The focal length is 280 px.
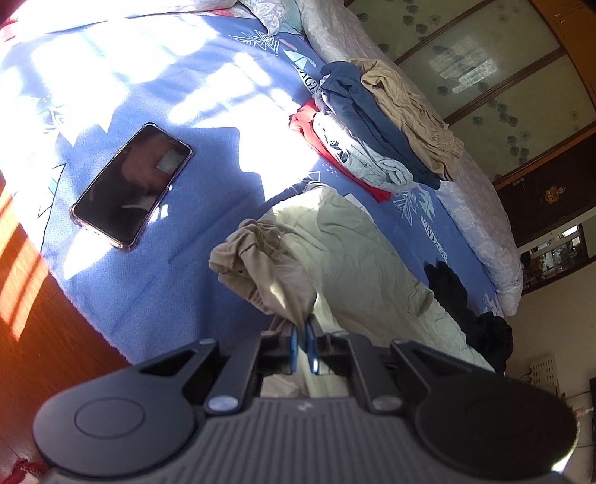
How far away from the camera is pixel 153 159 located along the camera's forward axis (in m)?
0.265

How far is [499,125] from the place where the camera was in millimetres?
1621

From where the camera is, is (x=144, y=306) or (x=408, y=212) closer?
(x=144, y=306)

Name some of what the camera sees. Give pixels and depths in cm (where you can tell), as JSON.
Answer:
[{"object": "phone", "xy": [132, 185], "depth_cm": 23.8}, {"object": "blue bedsheet", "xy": [149, 272], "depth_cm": 23.0}, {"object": "pale green pants", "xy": [335, 253]}]

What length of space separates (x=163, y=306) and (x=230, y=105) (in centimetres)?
33.9

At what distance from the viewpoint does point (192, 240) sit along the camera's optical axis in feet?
0.895

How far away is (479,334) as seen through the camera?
613mm

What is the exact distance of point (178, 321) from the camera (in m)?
0.233

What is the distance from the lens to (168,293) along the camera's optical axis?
0.235 m

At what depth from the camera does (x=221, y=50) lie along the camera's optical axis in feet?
1.461

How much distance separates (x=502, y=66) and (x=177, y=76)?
2.296 metres

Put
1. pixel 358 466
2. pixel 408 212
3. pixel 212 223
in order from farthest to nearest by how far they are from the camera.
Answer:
pixel 408 212, pixel 212 223, pixel 358 466

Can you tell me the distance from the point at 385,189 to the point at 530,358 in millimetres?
1964

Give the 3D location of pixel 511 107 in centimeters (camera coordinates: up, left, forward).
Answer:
(117.5, -162.8, 147.8)

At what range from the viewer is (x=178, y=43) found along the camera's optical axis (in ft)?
1.210

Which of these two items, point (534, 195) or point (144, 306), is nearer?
point (144, 306)

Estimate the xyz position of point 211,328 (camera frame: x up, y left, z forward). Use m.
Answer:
(-0.070, 0.090, 0.250)

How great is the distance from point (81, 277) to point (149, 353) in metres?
0.093
